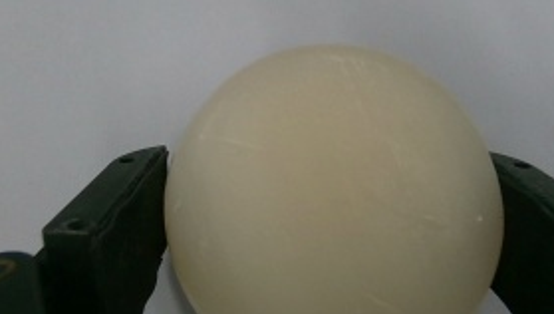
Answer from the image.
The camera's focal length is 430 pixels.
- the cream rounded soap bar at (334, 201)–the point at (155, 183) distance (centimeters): 3.6
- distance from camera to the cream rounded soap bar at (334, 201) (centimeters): 6.4
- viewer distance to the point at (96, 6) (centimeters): 12.4
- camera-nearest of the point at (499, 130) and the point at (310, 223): point at (310, 223)
